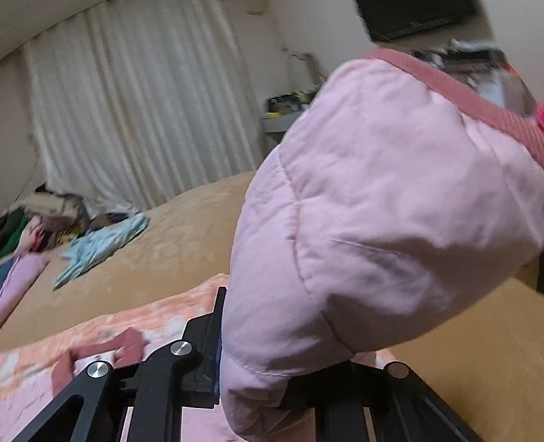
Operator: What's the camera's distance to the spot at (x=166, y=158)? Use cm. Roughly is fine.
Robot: Looks like 246 centimeters.
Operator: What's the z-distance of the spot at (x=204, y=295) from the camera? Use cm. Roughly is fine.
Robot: The depth is 54 centimeters.
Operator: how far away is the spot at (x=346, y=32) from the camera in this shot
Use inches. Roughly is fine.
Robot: Somewhere near 62 inches.
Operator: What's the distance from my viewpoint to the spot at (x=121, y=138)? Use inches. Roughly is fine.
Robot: The spot at (x=121, y=138) sits about 87 inches away.
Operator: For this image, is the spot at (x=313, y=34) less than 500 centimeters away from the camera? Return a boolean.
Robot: True
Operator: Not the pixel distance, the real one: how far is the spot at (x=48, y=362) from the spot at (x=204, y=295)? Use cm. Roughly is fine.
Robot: Approximately 45 centimeters.
